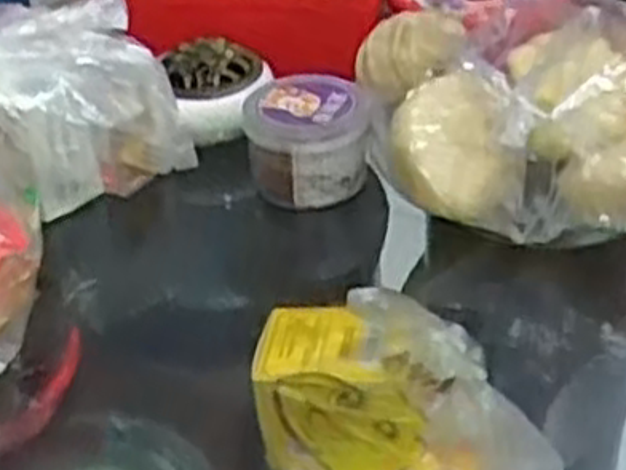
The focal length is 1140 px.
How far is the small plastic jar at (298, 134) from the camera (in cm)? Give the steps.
Endpoints: (306, 75), (306, 211)
Physical size ≈ 8.6 cm
Size in the image = 211 - 75 = 136 px
Depth = focal length · physical size / size in the image = 1140 · 8.6 / 136 = 72.1 cm
